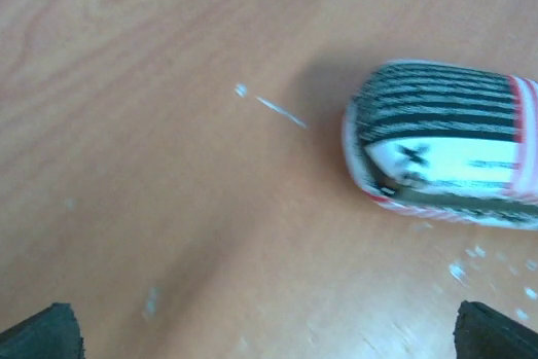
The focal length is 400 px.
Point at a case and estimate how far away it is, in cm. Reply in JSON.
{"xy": [469, 144], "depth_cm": 14.0}
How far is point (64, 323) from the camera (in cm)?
8.9
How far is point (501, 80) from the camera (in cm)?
15.7
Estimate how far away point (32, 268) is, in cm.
12.8
